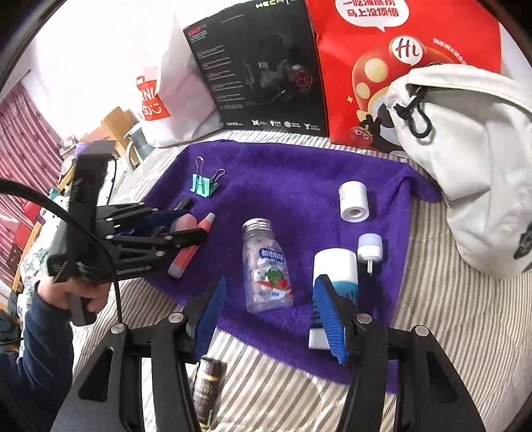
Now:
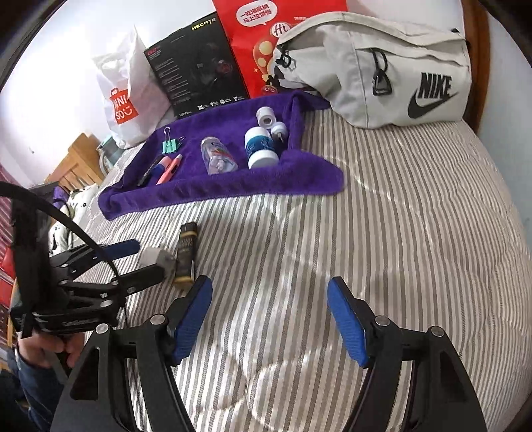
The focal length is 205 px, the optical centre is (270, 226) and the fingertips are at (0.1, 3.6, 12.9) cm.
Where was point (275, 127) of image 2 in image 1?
[367, 241]
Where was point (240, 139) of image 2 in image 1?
[305, 222]
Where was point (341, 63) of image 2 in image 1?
[509, 191]
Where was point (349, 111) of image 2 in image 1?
[470, 245]
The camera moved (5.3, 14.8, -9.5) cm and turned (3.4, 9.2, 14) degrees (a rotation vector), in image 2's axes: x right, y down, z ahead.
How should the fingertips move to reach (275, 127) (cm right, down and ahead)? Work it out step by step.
Match in image 1: (367, 241)
Lens distortion: too large to triangulate
Estimated depth ≈ 26.1 cm
Right of the camera ≈ 0.8 cm
Down from the camera ≈ -13.8 cm
From the fingertips = (right, down, depth) - fingertips = (0.8, -13.8, 26.1) - (0.1, 3.6, 12.9) = (0.7, -17.4, 13.2) cm
If I closed now, would that point be between the fingertips? no
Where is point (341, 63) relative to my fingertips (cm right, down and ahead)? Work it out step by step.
Match in image 1: (509, 191)
Lens distortion: too large to triangulate
Estimated depth ≈ 18.7 cm
Right of the camera ≈ 9.0 cm
Down from the camera ≈ -20.7 cm
From the fingertips = (right, down, depth) - fingertips = (9.0, -20.7, 18.7) - (0.1, 3.6, 12.9) = (8.9, -24.3, 5.8) cm
If I closed now, would that point be between the fingertips? no
